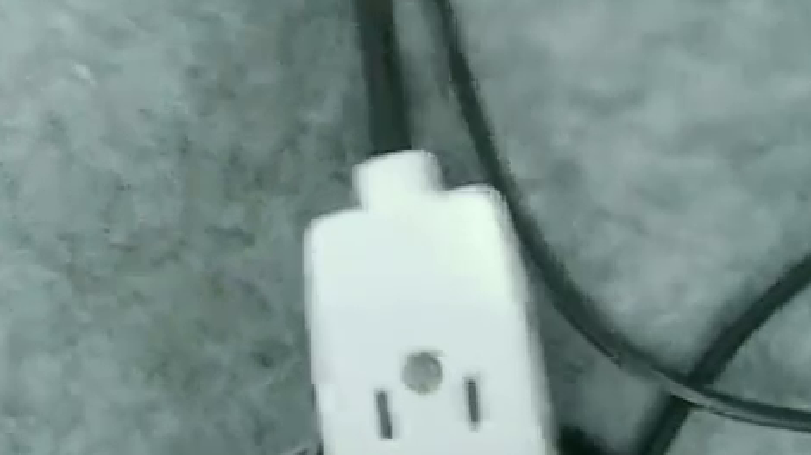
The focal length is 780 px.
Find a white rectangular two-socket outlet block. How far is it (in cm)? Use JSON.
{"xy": [433, 416], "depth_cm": 10.0}
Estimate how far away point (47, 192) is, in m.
0.126
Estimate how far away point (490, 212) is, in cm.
10.1
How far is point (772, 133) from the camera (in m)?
0.123
